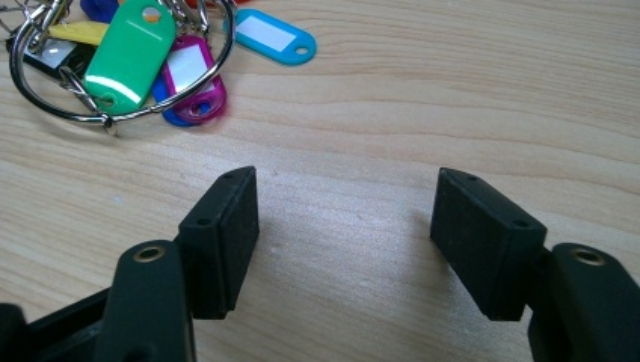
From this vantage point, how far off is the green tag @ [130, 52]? Approximately 5.0 in.
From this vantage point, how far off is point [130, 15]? Approximately 5.0 in.
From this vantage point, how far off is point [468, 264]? Approximately 3.1 in.
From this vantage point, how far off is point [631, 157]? Approximately 4.9 in.
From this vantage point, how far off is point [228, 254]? Approximately 2.7 in.
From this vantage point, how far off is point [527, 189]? Approximately 4.6 in.
